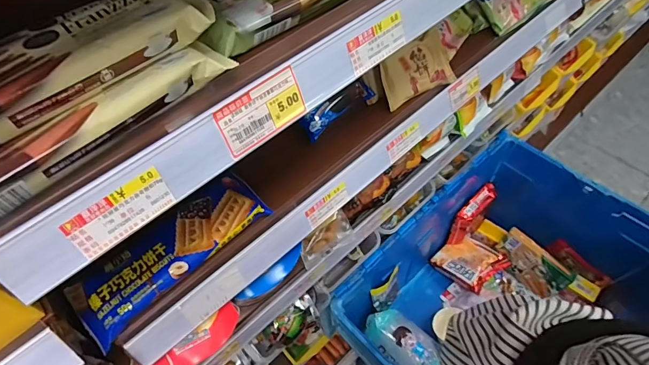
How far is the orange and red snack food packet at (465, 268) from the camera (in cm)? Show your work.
Opposite edges: (430, 261), (509, 264)
Real size ≈ 19.6 cm
Size in pixels = √((509 - 430)² + (264 - 261)²) = 79 px
Focal length ≈ 390 px
Depth = focal length · real size / size in pixels = 390 · 19.6 / 79 = 96.8 cm
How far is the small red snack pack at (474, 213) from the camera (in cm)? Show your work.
Opposite edges: (494, 185), (448, 244)
Real size ≈ 18.4 cm
Size in pixels = √((494 - 448)² + (244 - 185)²) = 75 px
Depth = focal length · real size / size in pixels = 390 · 18.4 / 75 = 95.7 cm
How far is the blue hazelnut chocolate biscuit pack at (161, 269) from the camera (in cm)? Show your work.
Opposite edges: (81, 325), (245, 183)
Real size ≈ 22.2 cm
Size in pixels = √((245 - 81)² + (325 - 183)²) = 217 px
Depth = focal length · real size / size in pixels = 390 · 22.2 / 217 = 39.9 cm
